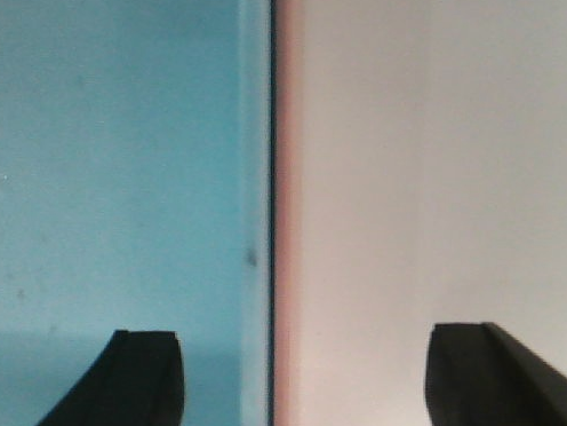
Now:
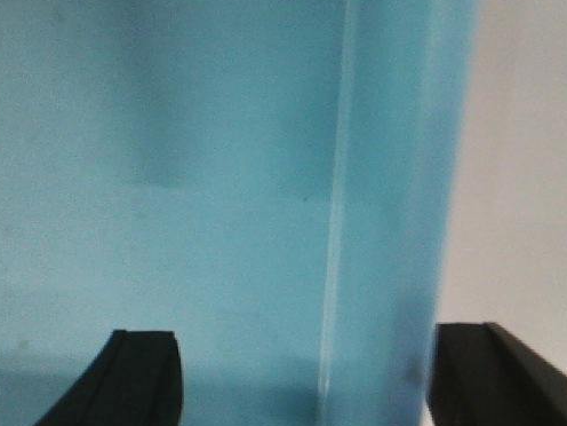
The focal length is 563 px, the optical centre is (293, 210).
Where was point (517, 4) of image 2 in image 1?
[422, 65]
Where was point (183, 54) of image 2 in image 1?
[172, 111]
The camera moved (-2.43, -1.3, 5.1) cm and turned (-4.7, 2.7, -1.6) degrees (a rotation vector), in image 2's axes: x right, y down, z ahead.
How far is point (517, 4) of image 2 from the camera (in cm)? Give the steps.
In image 1: (422, 65)
Lens distortion: small
Without the rotation = (422, 65) rotated by (4.7, -2.7, 1.6) degrees = (402, 20)
Parallax in x = 402 − 517 = -115 px
Pixels from centre = 402 − 293 = 109 px
Depth = (focal length × move right − pixels from centre × move ahead) ÷ parallax = (563 × (-2.43) − 109 × 5.1) ÷ (-115) = (-1368.09 − 555.9) ÷ (-115) = -1923.99 ÷ (-115) = 16.7 cm
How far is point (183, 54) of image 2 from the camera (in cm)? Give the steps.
In image 1: (172, 111)
Lens distortion: small
Without the rotation = (172, 111) rotated by (4.7, -2.7, 1.6) degrees = (145, 57)
Parallax in x = 145 − 183 = -38 px
Pixels from centre = 145 − 293 = -148 px
Depth = (focal length × move right − pixels from centre × move ahead) ÷ parallax = (563 × (-2.43) − (-148) × 5.1) ÷ (-38) = (-1368.09 − (-754.8)) ÷ (-38) = -613.29 ÷ (-38) = 16.1 cm
